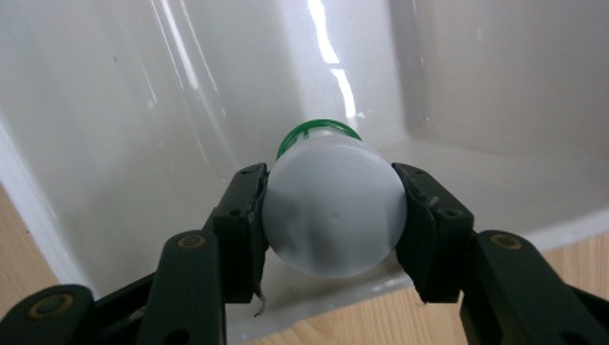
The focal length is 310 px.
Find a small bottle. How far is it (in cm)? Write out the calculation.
Position in the image: (335, 199)
Endpoints: (269, 179), (404, 225)
Size in the image = sqrt((404 - 269)^2 + (225 - 179)^2) = 143 px
Real size ≈ 3.9 cm
Depth = focal length * real size / size in the image = 310 * 3.9 / 143 = 8.5 cm
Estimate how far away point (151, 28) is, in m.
0.178
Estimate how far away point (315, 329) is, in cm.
24.6
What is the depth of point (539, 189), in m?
0.114
